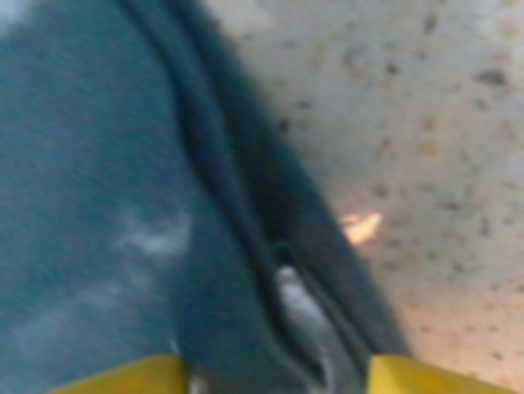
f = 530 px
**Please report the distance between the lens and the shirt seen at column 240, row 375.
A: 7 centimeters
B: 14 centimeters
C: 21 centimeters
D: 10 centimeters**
D

